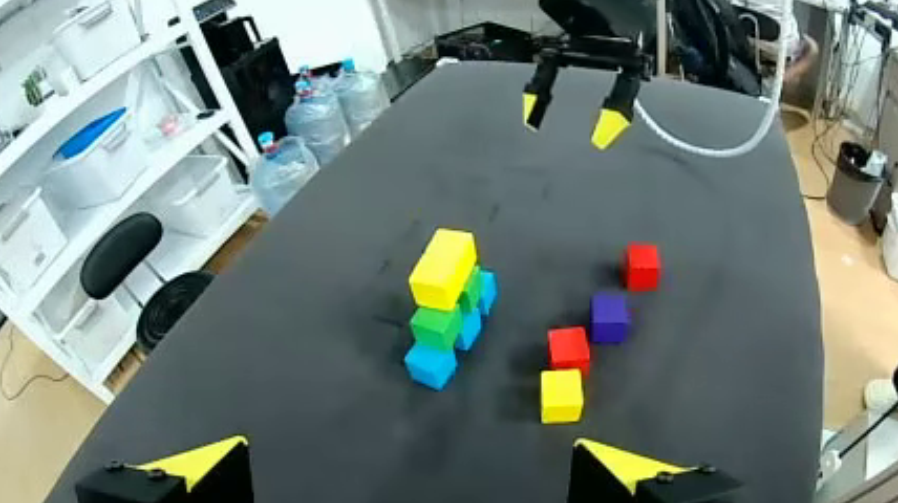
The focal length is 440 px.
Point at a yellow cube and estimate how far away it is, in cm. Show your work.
Location: (437, 279)
Edges: (424, 307), (462, 230)
Size in pixels = √((462 - 424)² + (307 - 230)²) = 86 px
Physical size ≈ 7.0 cm
Depth = focal length · physical size / size in pixels = 440 · 7.0 / 86 = 35.8 cm
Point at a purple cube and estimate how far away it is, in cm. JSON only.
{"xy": [609, 325], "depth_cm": 33.5}
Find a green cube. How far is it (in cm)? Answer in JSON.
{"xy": [437, 327], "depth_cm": 33.6}
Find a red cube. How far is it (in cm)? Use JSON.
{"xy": [567, 342], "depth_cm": 33.2}
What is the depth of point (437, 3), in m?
3.006
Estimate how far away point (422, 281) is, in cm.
33.1
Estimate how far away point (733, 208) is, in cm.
41.5
